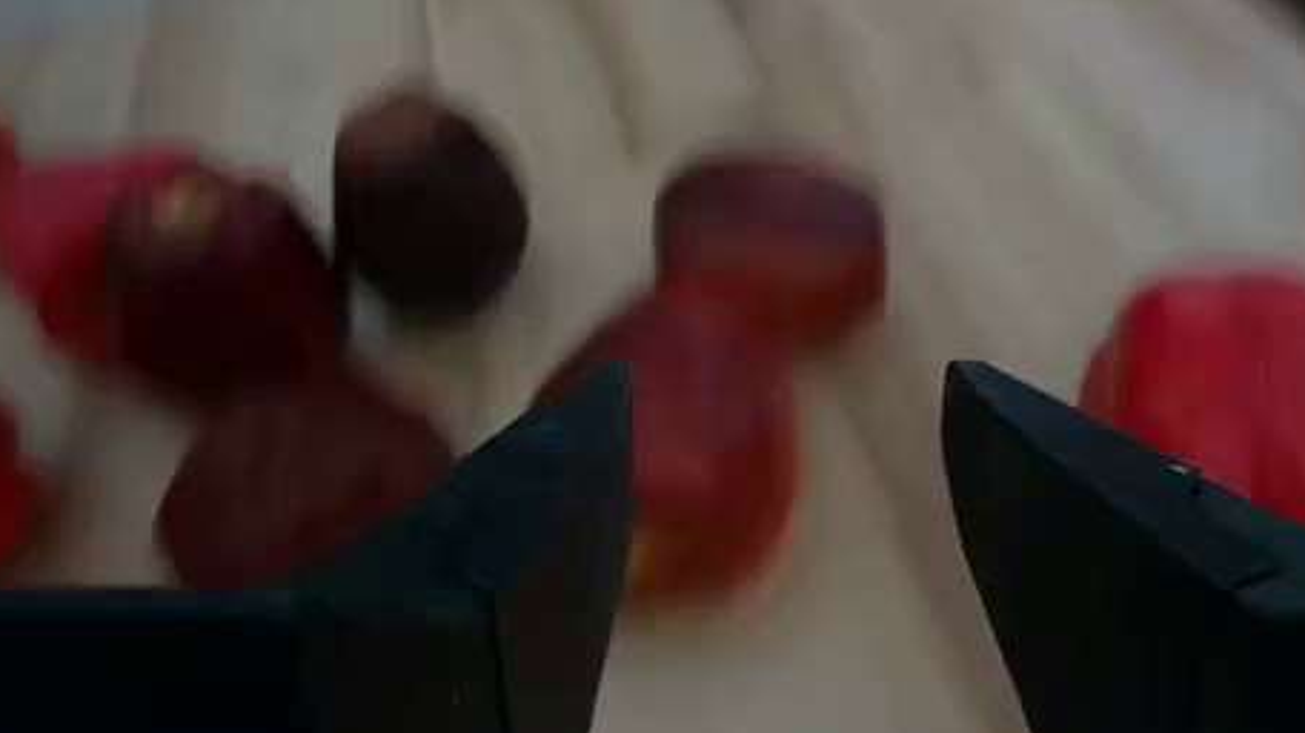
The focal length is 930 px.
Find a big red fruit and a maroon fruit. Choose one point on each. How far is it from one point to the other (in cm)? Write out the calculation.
Big red fruit: pixel (1246, 376), depth ≈ 22.6 cm
Maroon fruit: pixel (430, 216), depth ≈ 29.5 cm
Difference in the image plane ≈ 22.3 cm
Depth difference = 29.5 − 22.6 = 6.9 cm
Total distance = √(difference in the image plane² + depth difference²) = √(22.3² + 6.9²) = 23.3 cm
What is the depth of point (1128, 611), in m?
0.07
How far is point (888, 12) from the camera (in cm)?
43.4
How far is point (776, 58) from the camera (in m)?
0.42
